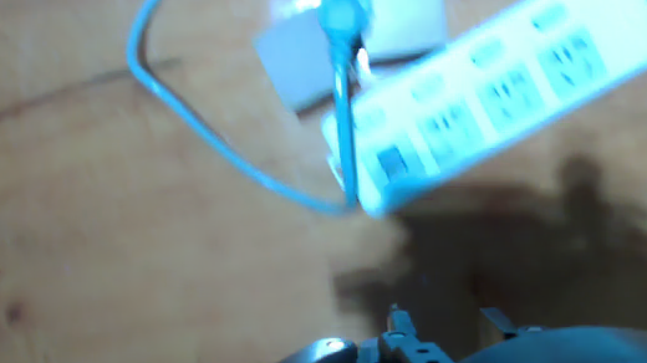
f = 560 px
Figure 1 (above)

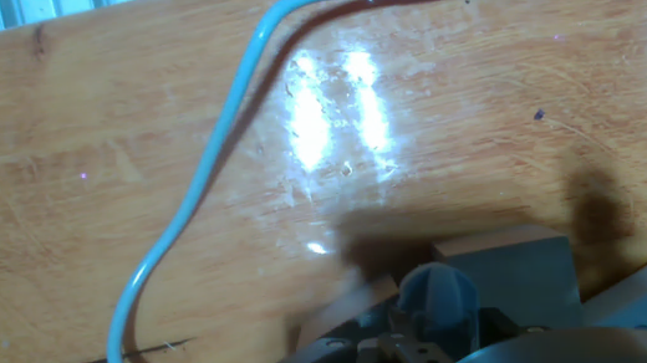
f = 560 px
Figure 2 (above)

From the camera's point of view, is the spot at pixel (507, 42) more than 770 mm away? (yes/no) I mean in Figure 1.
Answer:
no
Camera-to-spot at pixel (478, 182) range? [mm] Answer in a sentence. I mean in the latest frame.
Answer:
The depth is 272 mm.
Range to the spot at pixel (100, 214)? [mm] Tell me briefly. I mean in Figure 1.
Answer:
416 mm, roughly.
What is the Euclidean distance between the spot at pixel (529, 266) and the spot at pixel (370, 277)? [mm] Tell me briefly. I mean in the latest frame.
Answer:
approx 80 mm
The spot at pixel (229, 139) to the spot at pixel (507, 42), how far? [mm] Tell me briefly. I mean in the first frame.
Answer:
Roughly 196 mm in a straight line.
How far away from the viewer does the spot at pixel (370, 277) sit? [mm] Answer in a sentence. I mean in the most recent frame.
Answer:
It's roughly 275 mm from the lens.
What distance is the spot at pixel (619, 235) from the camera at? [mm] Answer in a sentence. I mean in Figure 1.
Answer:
It's about 384 mm away.
